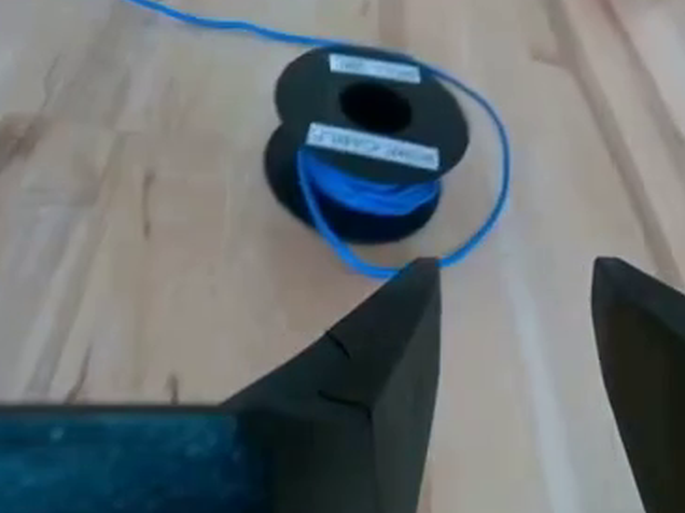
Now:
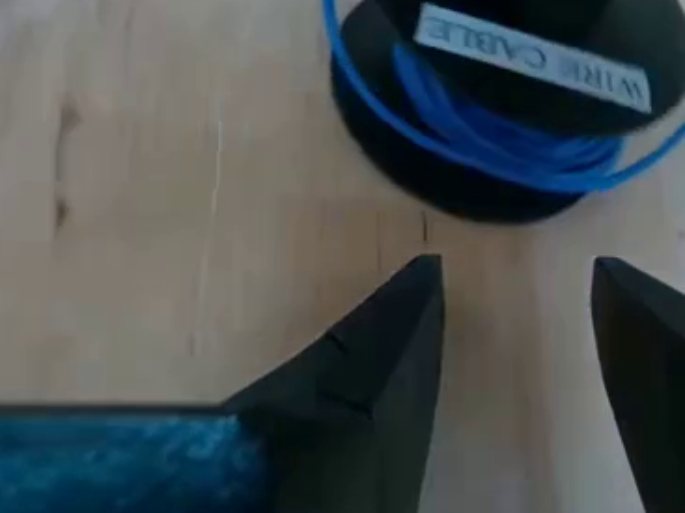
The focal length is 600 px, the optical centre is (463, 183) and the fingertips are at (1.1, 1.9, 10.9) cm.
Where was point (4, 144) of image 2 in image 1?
[116, 193]
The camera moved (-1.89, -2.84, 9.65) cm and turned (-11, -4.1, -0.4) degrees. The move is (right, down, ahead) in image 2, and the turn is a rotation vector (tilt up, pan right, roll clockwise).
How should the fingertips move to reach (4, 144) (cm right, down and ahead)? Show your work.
In image 1: (116, 193)
Lens distortion: small
With the camera's turn undone = (116, 193) rotated by (11, 4.1, 0.4) degrees = (167, 76)
Disparity in x = 167 - 4 = 163 px
Pixels from centre = 167 - 463 = -296 px
Depth = (focal length · move right - pixels from centre · move ahead) / disparity = (600 · (-1.89) - (-296) · 9.65) / 163 = (-1134 - (-2856.4)) / 163 = 1722.4 / 163 = 10.6 cm
Right of the camera = (x - centre x) · depth / focal length = (4 - 463) · 10.6 / 600 = -8.1 cm
Down from the camera = (y - centre y) · depth / focal length = (144 - 183) · 10.6 / 600 = -0.7 cm
Offset = (right, down, depth) - fingertips = (-8.1, -0.7, 10.6) - (1.1, 1.9, 10.9) = (-9.2, -2.6, -0.3) cm
Would closing now pinch that exact spot? no
